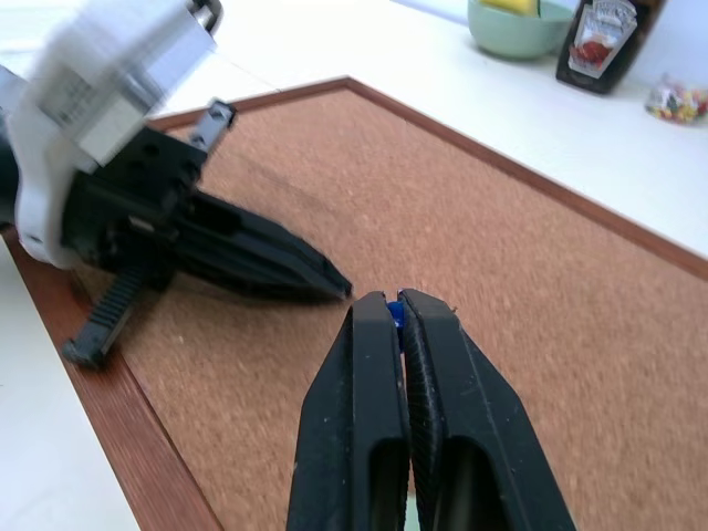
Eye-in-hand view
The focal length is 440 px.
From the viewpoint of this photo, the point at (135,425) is 5.7 inches away.
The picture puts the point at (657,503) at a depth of 5.6 inches.
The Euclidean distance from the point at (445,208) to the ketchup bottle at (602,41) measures 13.8 inches.
